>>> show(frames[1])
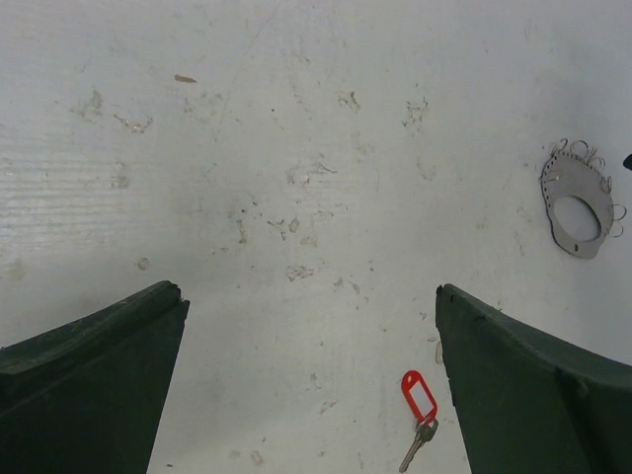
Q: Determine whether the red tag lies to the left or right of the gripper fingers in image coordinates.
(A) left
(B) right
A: B
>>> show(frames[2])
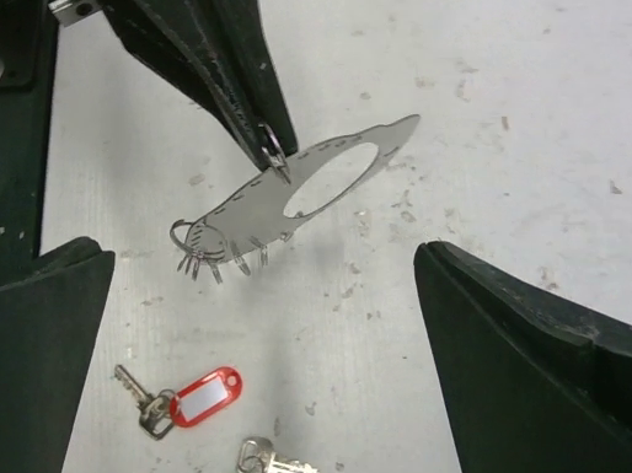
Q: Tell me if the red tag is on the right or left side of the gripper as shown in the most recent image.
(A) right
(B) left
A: B
